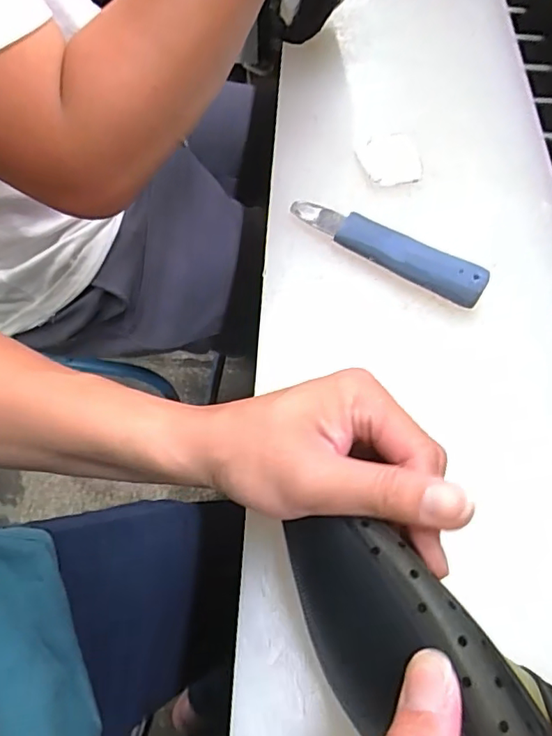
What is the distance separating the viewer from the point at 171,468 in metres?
0.285

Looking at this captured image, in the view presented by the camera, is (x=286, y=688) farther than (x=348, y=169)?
No

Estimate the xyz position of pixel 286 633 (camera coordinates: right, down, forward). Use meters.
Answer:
(0.005, 0.140, 0.292)

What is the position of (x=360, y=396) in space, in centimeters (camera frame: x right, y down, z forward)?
(4.0, 1.4, 26.5)

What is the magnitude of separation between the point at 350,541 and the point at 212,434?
8.3cm

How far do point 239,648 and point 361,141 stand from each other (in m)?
0.403

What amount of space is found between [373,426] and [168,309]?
0.398 m

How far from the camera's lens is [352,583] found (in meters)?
0.238

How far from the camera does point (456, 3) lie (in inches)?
24.74

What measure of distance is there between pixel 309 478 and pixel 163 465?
82mm

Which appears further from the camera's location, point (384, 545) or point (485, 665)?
point (384, 545)

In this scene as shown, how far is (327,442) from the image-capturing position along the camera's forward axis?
0.263 meters

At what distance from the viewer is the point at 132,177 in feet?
1.200

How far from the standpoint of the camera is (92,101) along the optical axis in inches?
12.65

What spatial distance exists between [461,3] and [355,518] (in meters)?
0.632

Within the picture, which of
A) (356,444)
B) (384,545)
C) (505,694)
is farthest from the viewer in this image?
(356,444)

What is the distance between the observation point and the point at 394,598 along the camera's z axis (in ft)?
0.739

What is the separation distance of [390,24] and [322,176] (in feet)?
0.906

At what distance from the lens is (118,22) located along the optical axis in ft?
1.026

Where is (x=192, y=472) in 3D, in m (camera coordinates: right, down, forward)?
(-0.043, 0.054, 0.283)

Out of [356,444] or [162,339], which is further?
[162,339]

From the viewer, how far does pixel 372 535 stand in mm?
245

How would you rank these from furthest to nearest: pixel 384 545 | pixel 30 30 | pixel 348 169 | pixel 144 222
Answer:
pixel 144 222, pixel 348 169, pixel 30 30, pixel 384 545
